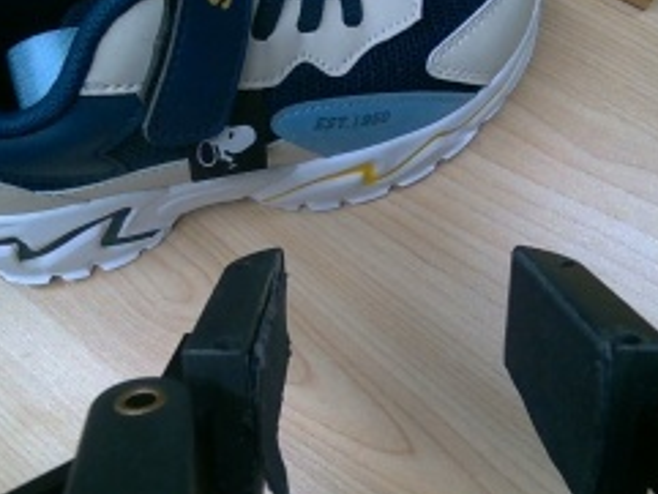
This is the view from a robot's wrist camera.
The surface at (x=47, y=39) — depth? ~16.4 cm
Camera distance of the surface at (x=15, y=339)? ~20.7 cm
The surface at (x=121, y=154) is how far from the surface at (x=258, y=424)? ~10.2 cm
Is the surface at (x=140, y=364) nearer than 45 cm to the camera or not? yep
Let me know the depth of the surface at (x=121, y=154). ~15.4 cm
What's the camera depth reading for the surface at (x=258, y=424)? ~7.6 cm
